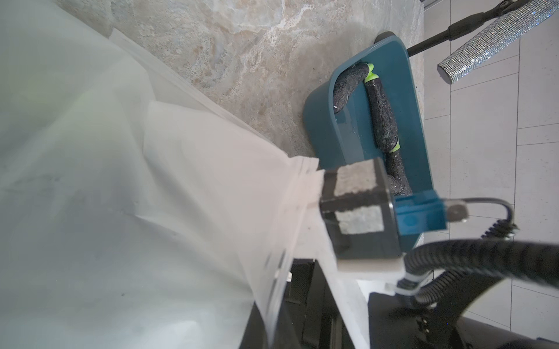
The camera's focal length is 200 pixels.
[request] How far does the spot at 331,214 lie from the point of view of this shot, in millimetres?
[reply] Depth: 81 millimetres.
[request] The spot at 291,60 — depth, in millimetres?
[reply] The spot at 291,60 sits about 287 millimetres away.
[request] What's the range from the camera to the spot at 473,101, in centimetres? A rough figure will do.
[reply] The spot at 473,101 sits about 52 centimetres away.
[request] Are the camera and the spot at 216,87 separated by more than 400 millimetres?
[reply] no
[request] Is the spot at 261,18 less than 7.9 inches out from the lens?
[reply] no
